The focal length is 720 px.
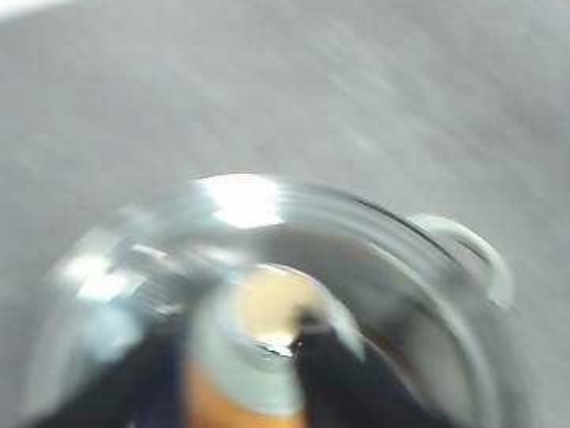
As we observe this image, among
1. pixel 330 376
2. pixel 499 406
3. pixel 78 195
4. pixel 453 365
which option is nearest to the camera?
pixel 330 376

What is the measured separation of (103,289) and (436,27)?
1.682 feet

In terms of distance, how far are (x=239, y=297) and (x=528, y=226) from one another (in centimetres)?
35.8

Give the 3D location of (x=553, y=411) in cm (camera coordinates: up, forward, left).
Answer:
(-13.0, 49.4, -17.7)

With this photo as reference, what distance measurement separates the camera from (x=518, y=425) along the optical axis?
1.156 ft

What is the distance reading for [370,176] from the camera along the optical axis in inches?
24.37

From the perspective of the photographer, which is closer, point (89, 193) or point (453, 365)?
point (453, 365)

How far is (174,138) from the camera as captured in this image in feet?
2.08

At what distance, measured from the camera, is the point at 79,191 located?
0.59 m

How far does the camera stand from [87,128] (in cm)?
63.7

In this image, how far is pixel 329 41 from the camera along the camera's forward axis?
2.397ft

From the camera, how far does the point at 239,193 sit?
0.41 meters

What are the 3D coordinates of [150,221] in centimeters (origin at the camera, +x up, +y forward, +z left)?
(-0.4, 39.6, 7.5)

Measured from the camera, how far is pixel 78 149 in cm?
62.0

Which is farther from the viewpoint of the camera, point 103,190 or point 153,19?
point 153,19

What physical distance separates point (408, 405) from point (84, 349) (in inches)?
11.54

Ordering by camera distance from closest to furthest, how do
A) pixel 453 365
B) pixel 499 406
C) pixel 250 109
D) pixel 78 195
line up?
pixel 499 406 → pixel 453 365 → pixel 78 195 → pixel 250 109

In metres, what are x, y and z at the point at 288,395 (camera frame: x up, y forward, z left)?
(-0.077, 0.310, -0.001)

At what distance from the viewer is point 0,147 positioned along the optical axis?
2.025 ft

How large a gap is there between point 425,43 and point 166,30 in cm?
26.6

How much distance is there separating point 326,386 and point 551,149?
0.60m

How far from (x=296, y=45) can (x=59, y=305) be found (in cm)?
44.2
